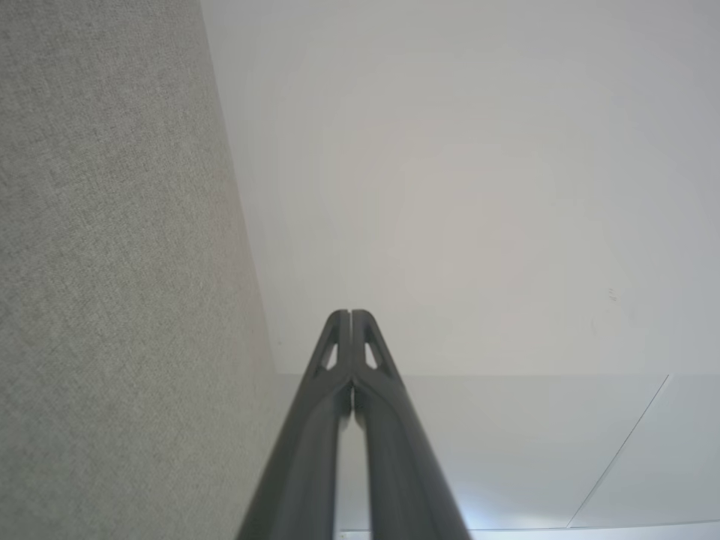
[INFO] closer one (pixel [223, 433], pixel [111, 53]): pixel [111, 53]
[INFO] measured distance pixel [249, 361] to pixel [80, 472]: 24.5 cm
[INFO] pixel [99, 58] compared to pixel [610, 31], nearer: pixel [99, 58]
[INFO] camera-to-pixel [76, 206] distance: 15.9 cm
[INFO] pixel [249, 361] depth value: 41.1 cm
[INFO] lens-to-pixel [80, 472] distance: 16.6 cm
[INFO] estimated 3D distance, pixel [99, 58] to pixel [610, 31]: 52.3 cm
